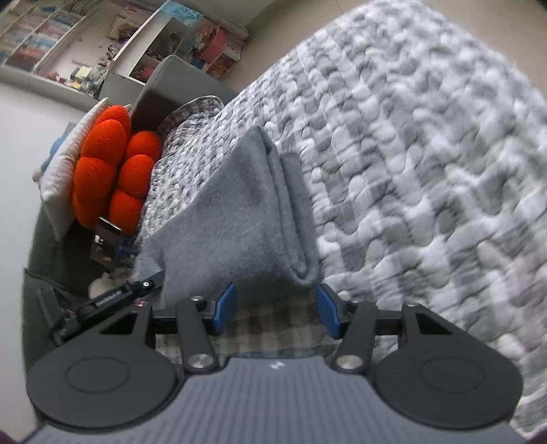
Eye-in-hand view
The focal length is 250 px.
Between point (x=488, y=272) and point (x=93, y=309), which is further from where the shot was taken? point (x=93, y=309)
Which is nearer to us in this shot, point (x=316, y=183) or point (x=155, y=179)? point (x=316, y=183)
I wonder if point (x=168, y=208) is further away from the camera than point (x=144, y=120). Answer yes or no. no
the depth at point (x=136, y=93), in centimeters? A rough figure will do. 106cm
Please determine how far apart point (x=136, y=93) and point (x=488, y=272) are. [centimeters] A rough figure will do. 148cm
how far is it point (x=316, y=183) to point (x=93, y=309)
[centimeters] A rough figure will do. 29cm
